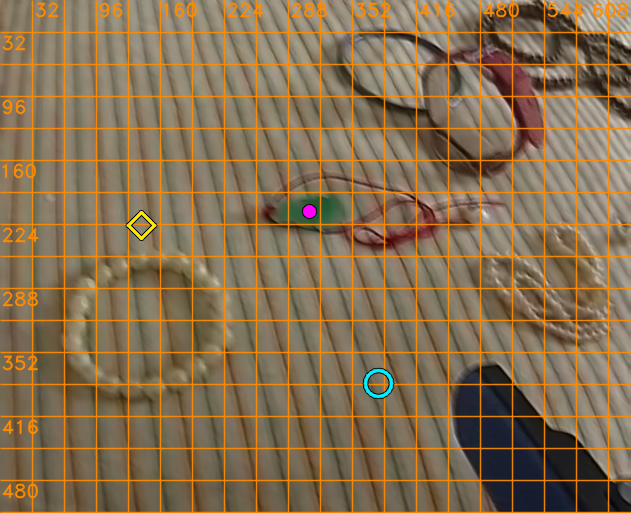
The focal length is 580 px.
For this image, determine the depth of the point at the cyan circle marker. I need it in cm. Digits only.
20.4
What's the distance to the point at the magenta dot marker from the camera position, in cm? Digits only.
23.8
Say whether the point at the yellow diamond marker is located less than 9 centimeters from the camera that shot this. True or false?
false
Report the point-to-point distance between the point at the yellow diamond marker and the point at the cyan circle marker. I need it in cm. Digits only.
11.0
